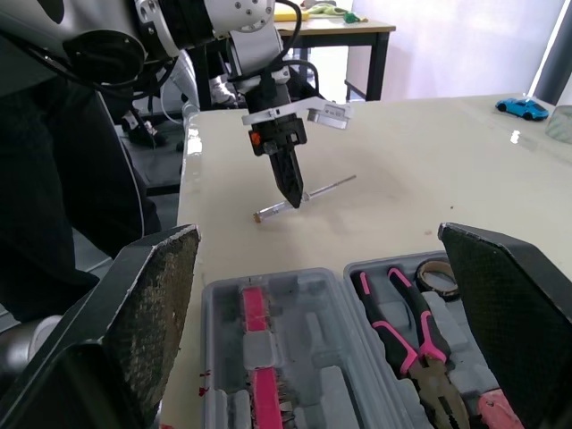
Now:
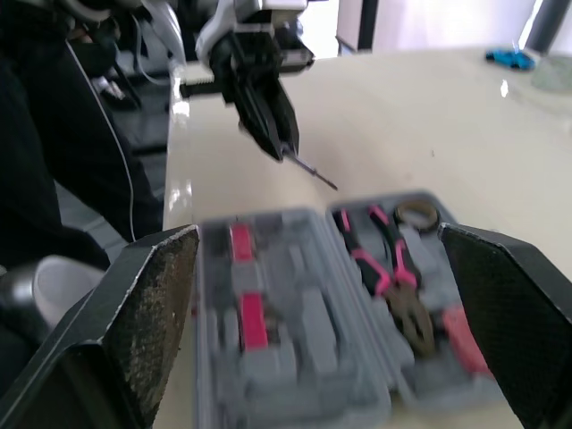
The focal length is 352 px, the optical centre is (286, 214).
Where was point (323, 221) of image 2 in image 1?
[340, 284]
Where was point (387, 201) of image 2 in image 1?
[408, 263]
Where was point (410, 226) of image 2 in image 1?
[435, 292]
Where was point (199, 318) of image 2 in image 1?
[208, 399]
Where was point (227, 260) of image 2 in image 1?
[239, 328]
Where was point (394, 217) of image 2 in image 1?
[417, 282]
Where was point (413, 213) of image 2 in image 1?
[437, 276]
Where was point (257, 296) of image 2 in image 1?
[271, 371]
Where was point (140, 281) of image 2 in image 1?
on the gripper
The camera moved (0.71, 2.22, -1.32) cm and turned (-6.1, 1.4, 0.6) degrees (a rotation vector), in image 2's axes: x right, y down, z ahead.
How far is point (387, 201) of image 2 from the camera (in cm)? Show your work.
In image 1: (408, 263)
Lens distortion: small
Corrected for the turn = (408, 263) rotated by (6.1, -1.4, -0.6) degrees = (398, 224)
Disparity in y = 224 − 201 = 23 px
Pixels from centre = 224 − 214 = 10 px
Depth = (focal length × move down − pixels from centre × move ahead) / disparity = (352 × 2.22 − 10 × (-1.32)) / 23 = (781.44 − (-13.2)) / 23 = 794.64 / 23 = 34.5 cm
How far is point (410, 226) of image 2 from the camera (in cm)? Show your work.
In image 1: (435, 292)
Lens distortion: small
Corrected for the turn = (435, 292) rotated by (6.1, -1.4, -0.6) degrees = (423, 251)
Disparity in y = 251 − 226 = 25 px
Pixels from centre = 251 − 214 = 37 px
Depth = (focal length × move down − pixels from centre × move ahead) / disparity = (352 × 2.22 − 37 × (-1.32)) / 25 = (781.44 − (-48.84)) / 25 = 830.28 / 25 = 33.2 cm
